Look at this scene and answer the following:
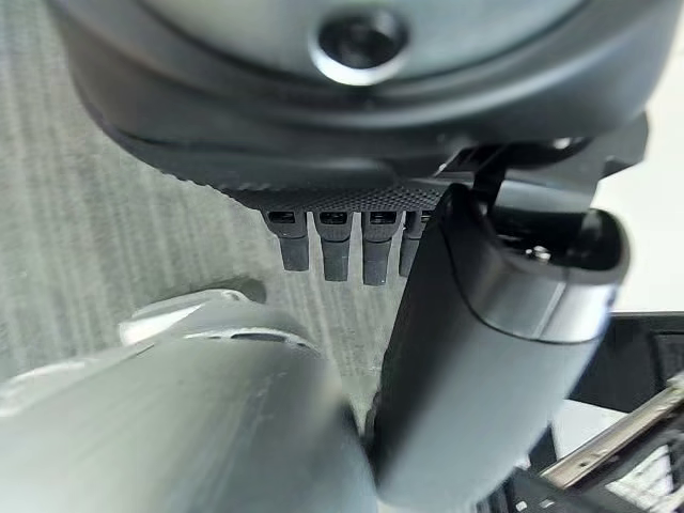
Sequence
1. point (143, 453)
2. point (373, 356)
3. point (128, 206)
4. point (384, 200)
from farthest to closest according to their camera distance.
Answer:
point (373, 356), point (128, 206), point (384, 200), point (143, 453)

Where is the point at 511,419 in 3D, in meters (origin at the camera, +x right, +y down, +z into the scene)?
(0.029, 0.027, 0.060)

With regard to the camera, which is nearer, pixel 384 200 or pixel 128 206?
pixel 384 200

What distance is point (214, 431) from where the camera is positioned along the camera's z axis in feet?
0.215

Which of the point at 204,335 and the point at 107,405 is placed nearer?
the point at 107,405

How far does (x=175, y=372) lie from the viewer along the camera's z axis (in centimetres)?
8.0

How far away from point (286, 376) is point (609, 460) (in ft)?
1.070

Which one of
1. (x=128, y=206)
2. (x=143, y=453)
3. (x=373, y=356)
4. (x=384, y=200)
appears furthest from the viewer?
(x=373, y=356)

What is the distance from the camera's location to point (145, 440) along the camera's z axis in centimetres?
6.3

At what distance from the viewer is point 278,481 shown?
62 mm

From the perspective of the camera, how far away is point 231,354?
88 mm

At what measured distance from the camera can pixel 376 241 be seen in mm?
156

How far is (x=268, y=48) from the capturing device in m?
0.042

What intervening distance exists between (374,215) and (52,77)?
60.0cm

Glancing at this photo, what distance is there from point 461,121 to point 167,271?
0.525 m

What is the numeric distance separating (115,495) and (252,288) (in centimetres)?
48.3

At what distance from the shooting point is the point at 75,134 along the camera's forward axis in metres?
0.459

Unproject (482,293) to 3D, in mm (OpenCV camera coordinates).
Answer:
(19, 3, 48)

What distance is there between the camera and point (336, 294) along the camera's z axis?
0.572 metres

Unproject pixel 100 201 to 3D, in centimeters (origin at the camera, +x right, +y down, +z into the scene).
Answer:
(-36.1, -9.9, 46.1)

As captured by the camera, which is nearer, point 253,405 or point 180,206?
point 253,405

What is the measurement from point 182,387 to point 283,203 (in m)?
0.058

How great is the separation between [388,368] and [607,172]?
0.190 ft
